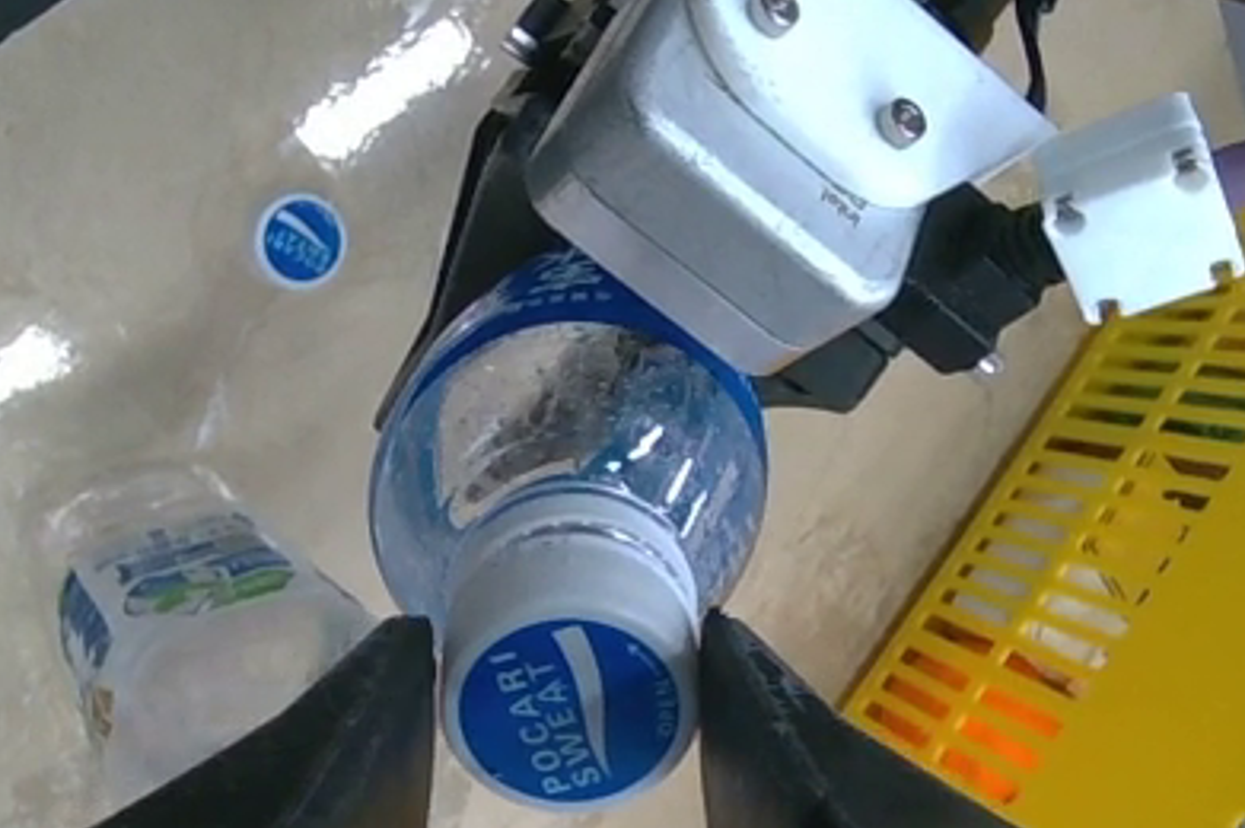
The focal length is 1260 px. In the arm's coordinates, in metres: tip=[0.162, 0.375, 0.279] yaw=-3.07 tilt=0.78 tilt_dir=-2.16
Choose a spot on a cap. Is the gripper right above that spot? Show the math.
Cap: pixel (574, 705)
Spot straight below the gripper: (560, 644)
Error right in the picture: about -0.004 m
Error up in the picture: about -0.003 m
Picture right, in the arm's axes = (cos(yaw), sin(yaw)) = (cos(-3.07), sin(-3.07)) = (-0.997, -0.072)
Picture up, in the arm's axes = (-sin(yaw), cos(yaw)) = (0.072, -0.997)
Move = error right * picture right + error up * picture up = -0.004 * (-0.997, -0.072) + (-0.003) * (0.072, -0.997) = (0.004, 0.003) m
Target = tip + move = (0.162, 0.375) + (0.004, 0.003) = (0.166, 0.378) m
Distance to move = sqrt(0.004^2 + 0.003^2) = 0.005 m
Lined up (within 0.02 m)? 0.005 < 0.02, so yes
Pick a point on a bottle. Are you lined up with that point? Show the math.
Bottle: pixel (565, 428)
Spot straight below the gripper: (560, 644)
Error right in the picture: about 0.012 m
Error up in the picture: about 0.021 m
Picture right, in the arm's axes = (cos(yaw), sin(yaw)) = (cos(-3.07), sin(-3.07)) = (-0.997, -0.072)
Picture up, in the arm's axes = (-sin(yaw), cos(yaw)) = (0.072, -0.997)
Move = error right * picture right + error up * picture up = 0.012 * (-0.997, -0.072) + 0.021 * (0.072, -0.997) = (-0.010, -0.022) m
Target = tip + move = (0.162, 0.375) + (-0.010, -0.022) = (0.152, 0.353) m
Distance to move = sqrt((-0.010)^2 + (-0.022)^2) = 0.024 m
Lined up (within 0.02 m)? 0.024 >= 0.02, so no
